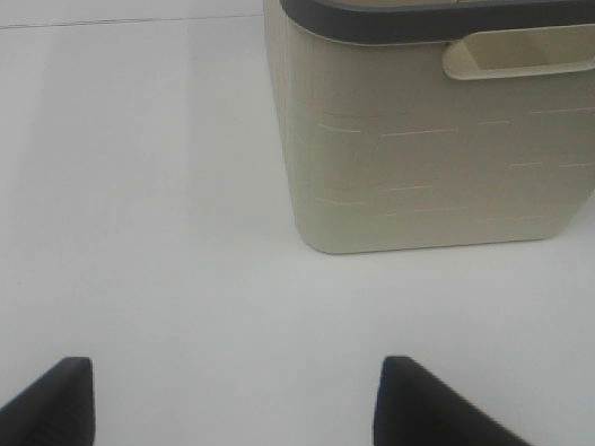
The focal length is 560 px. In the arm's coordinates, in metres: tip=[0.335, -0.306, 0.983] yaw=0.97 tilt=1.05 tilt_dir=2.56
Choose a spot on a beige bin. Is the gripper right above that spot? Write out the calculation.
Beige bin: at (414, 157)
Spot straight below the gripper: below the picture
Offset right in the picture ~ 0.119 m
Offset up in the picture ~ 0.225 m
Picture right, in the arm's axes = (cos(yaw), sin(yaw)) = (cos(0.97), sin(0.97)) = (0.565, 0.825)
Picture up, in the arm's axes = (-sin(yaw), cos(yaw)) = (-0.825, 0.565)
Move = offset right * picture right + offset up * picture up = 0.119 * (0.565, 0.825) + 0.225 * (-0.825, 0.565) = (-0.118, 0.225) m
Goal = tip + move = (0.335, -0.306) + (-0.118, 0.225) = (0.217, -0.081) m
Length of the move = sqrt((-0.118)**2 + 0.225**2) = 0.254 m
Lined up (within 0.02 m)? 0.254 >= 0.02, so no
